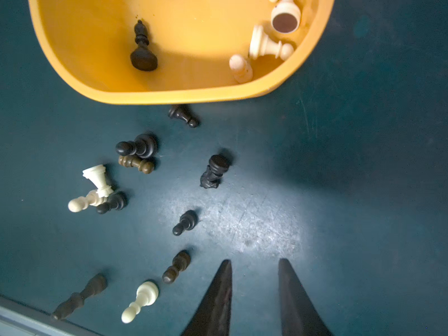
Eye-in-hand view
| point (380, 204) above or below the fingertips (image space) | above |
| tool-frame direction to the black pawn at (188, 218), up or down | down |
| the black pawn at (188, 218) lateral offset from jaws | 0.058 meters to the left |
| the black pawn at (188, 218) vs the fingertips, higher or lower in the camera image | higher |
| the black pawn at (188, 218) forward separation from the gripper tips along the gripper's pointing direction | 0.075 meters |
